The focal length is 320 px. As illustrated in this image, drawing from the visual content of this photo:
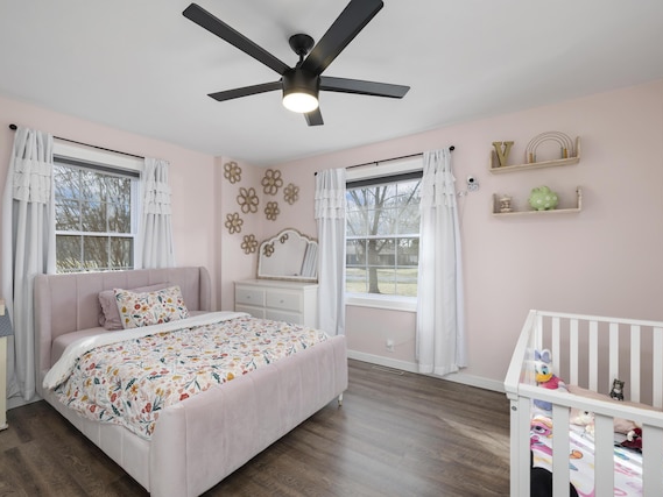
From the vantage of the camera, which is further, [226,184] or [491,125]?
[226,184]

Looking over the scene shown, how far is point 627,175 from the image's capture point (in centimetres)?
244

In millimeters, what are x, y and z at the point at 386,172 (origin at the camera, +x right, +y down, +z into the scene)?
(611, -844, 3609)

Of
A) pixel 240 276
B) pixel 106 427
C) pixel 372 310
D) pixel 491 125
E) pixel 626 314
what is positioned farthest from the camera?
pixel 240 276

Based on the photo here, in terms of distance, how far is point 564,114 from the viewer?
2.65m

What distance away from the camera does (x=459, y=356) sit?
10.2ft

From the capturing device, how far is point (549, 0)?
5.18 feet

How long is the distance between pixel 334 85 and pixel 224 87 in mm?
1062

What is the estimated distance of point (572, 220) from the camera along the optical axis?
2639mm

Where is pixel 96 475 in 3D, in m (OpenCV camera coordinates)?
(-1.34, 1.29, 1.85)

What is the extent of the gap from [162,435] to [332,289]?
2.52 m

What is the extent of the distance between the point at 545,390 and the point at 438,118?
2.59 meters

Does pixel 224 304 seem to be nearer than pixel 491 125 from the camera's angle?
No

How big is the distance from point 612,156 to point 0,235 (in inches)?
191

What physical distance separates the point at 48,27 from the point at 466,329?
374cm

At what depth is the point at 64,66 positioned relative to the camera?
2.16 metres

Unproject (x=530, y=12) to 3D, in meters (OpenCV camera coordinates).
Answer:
(1.02, -1.21, 1.66)

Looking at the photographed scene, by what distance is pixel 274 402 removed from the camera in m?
2.03

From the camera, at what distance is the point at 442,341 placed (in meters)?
3.15

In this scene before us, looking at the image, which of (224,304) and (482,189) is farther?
(224,304)

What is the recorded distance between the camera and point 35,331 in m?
2.67

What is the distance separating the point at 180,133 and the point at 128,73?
1.14 meters

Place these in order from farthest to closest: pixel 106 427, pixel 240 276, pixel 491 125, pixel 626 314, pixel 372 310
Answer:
pixel 240 276, pixel 372 310, pixel 491 125, pixel 626 314, pixel 106 427
